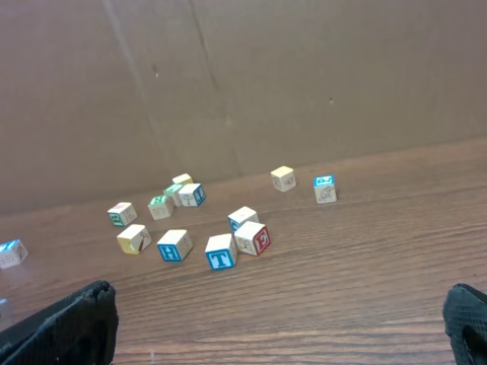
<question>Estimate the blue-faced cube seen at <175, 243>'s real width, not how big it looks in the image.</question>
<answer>4.2 cm</answer>
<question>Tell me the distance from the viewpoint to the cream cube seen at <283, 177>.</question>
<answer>54.9 cm</answer>
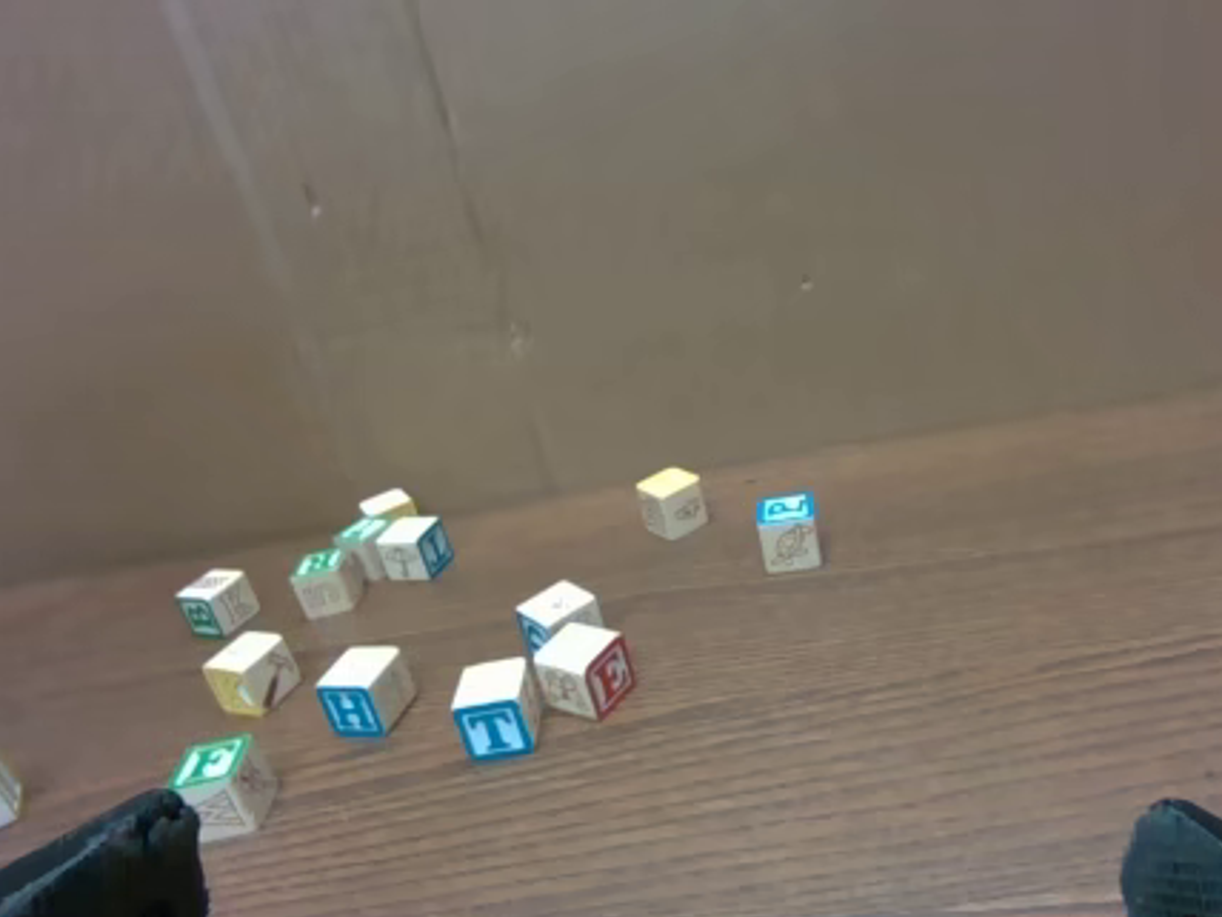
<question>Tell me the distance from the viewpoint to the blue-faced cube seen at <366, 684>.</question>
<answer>42.7 cm</answer>
